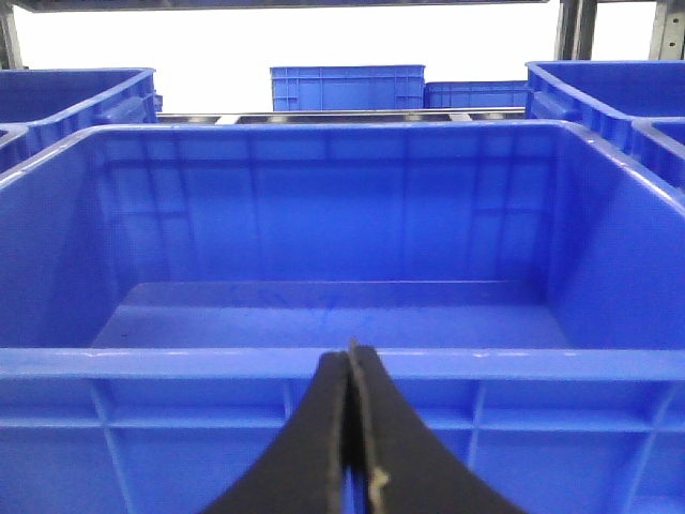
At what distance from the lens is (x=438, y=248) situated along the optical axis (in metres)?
0.511

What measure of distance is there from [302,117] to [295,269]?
687mm

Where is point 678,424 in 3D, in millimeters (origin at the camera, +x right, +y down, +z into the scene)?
(123, 65, 192)

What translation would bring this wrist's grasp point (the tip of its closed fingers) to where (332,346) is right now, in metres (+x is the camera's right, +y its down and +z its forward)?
(-0.009, 0.054, 0.328)

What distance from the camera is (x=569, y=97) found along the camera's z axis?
58.3 cm

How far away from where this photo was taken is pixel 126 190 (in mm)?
489

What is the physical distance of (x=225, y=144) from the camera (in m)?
0.467

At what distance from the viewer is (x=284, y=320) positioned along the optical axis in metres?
0.484

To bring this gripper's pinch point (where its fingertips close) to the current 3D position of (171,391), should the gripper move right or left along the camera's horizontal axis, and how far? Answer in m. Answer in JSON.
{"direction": "left", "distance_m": 0.064}

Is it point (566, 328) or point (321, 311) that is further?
point (321, 311)

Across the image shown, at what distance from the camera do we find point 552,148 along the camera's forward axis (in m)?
0.461

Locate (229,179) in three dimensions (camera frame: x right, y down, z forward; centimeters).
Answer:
(-10.0, -6.0, 48.2)

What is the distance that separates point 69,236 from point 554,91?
1.789 feet

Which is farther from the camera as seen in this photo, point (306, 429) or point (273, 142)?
point (273, 142)

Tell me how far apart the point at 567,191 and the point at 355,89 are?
1150 millimetres

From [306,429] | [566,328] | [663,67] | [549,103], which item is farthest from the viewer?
[663,67]

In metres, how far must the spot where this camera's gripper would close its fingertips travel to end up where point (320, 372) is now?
0.018

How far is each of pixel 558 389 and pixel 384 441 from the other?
0.439 ft

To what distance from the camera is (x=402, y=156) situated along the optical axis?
47.0 centimetres

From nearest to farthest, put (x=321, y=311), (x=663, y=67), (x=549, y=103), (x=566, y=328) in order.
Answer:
(x=566, y=328), (x=321, y=311), (x=549, y=103), (x=663, y=67)

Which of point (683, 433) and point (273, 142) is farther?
point (273, 142)

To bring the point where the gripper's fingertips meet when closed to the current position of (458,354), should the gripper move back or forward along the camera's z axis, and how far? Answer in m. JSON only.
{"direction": "forward", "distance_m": 0.072}

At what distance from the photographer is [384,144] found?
0.465 meters

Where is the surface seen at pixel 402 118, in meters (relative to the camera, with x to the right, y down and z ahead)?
(0.138, -0.273, 1.140)

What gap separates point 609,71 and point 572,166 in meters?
0.420

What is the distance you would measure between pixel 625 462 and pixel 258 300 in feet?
1.176

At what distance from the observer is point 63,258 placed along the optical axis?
412mm
